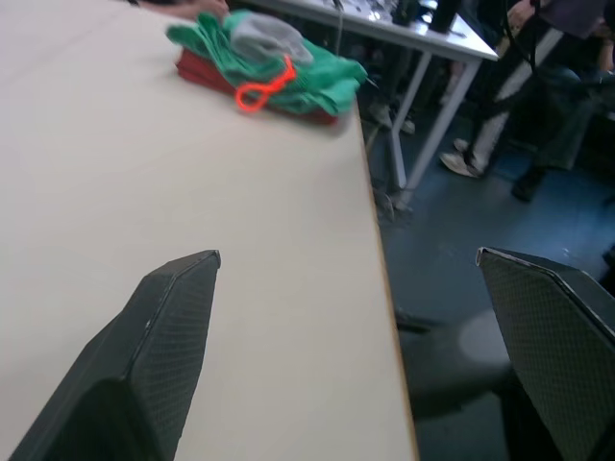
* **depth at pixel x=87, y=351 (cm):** 6.0
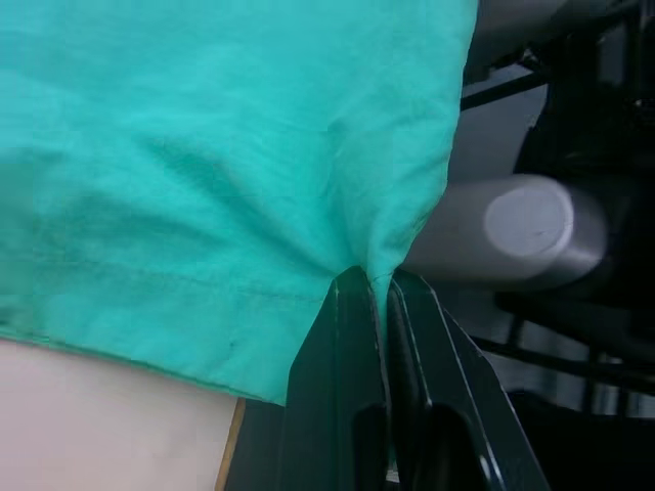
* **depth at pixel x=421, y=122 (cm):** 9.3
